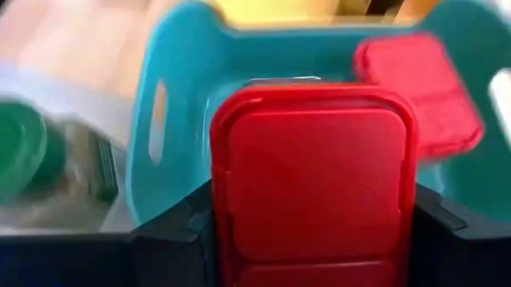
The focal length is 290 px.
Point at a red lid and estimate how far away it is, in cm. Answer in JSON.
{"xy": [313, 142], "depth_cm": 6.2}
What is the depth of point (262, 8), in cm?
27.2
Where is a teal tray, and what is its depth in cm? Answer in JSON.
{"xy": [207, 57], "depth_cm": 19.8}
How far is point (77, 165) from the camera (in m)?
0.12
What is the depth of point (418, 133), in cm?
6.3
